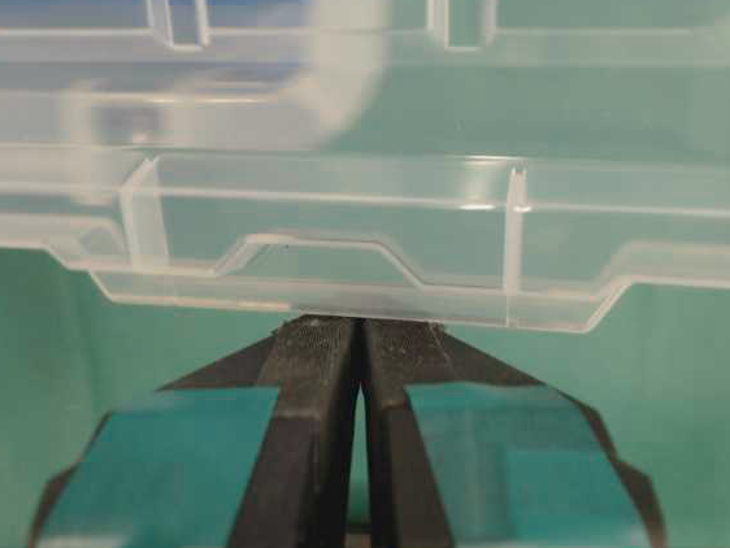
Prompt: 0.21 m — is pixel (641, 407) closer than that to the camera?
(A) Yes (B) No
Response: B

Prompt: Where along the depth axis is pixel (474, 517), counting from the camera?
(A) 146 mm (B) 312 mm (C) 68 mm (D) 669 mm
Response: C

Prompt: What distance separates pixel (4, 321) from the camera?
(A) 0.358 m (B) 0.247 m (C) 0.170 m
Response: A

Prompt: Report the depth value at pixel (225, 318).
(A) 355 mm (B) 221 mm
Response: A

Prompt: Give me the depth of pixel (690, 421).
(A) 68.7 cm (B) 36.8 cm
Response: B

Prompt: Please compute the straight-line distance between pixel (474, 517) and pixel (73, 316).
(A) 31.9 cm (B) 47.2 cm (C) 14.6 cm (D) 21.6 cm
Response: A

